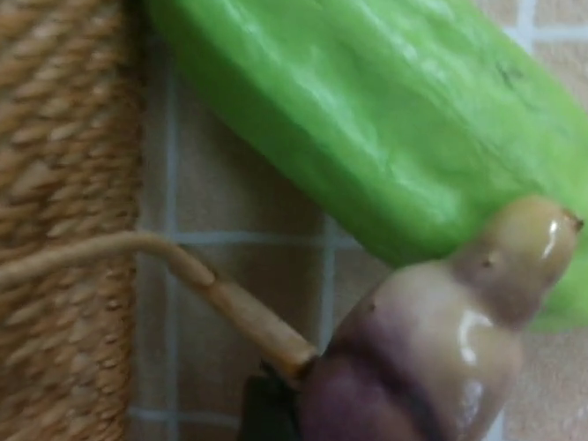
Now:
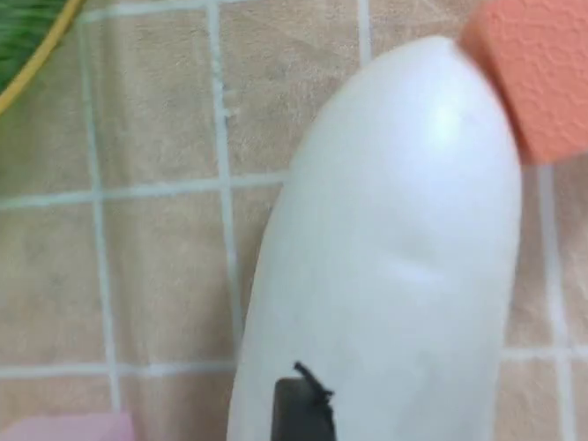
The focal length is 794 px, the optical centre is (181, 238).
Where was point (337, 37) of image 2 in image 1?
out of view
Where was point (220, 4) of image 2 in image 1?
out of view
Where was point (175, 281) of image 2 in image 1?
out of view
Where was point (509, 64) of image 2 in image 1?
out of view
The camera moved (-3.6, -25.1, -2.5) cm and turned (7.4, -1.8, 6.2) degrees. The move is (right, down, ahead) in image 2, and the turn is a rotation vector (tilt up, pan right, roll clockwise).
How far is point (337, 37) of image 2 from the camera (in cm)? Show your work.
Match in image 1: out of view, so can't triangulate
Depth ≈ 20.4 cm
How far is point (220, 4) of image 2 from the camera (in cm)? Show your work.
Match in image 1: out of view, so can't triangulate
Depth ≈ 21.2 cm
